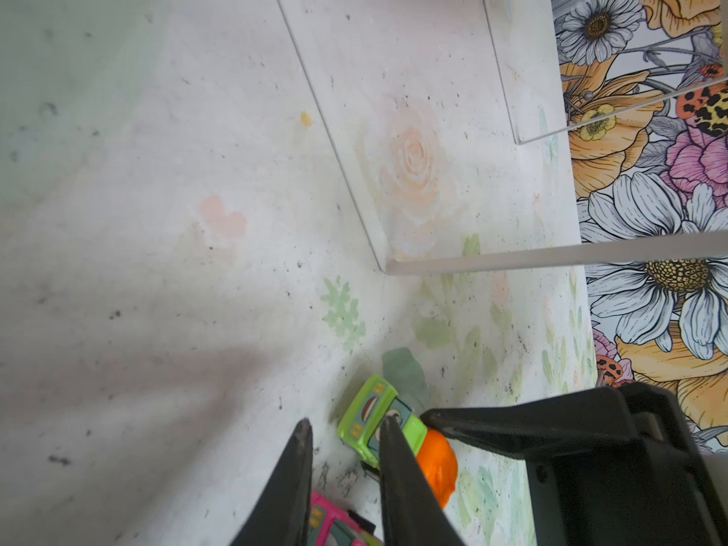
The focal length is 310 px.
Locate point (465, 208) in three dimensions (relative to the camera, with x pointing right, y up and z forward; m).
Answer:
(0.080, 0.049, 0.246)

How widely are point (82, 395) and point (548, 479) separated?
19.4 centimetres

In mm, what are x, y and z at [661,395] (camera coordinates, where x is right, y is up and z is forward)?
(127, -49, 140)

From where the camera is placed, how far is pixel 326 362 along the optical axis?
13.3cm

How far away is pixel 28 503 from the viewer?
67 mm

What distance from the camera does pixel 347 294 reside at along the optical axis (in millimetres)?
145

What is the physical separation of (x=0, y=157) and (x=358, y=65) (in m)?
0.148

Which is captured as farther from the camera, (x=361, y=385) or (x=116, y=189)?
(x=361, y=385)

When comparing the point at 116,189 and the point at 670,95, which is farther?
the point at 670,95

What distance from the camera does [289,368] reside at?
120 mm

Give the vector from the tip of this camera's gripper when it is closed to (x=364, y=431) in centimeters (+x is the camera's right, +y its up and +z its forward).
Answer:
(0.6, -1.2, 3.2)

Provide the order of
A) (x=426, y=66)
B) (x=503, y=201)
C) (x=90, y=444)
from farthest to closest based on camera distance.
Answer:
(x=503, y=201), (x=426, y=66), (x=90, y=444)

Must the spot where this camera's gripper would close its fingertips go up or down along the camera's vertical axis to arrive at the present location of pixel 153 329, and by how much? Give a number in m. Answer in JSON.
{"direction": "up", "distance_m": 0.033}

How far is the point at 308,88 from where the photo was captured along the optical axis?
0.134 m

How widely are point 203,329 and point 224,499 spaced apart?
5.3cm

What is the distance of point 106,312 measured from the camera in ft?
0.258

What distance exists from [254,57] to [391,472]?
0.452 feet

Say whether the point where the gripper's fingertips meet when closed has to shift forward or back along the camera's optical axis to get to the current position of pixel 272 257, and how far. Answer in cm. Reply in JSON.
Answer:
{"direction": "forward", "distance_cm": 2.1}

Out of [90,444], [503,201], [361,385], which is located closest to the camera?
[90,444]

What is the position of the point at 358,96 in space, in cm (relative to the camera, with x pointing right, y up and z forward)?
(-0.3, 8.8, 15.9)

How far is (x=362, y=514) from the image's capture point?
0.474 feet

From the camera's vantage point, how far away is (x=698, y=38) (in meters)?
0.534

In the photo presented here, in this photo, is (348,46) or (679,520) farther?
(348,46)

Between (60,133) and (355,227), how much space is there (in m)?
0.108

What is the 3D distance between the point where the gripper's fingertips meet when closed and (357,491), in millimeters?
65

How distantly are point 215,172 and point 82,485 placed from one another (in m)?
0.088

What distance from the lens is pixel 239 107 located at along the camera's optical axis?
10.9 cm
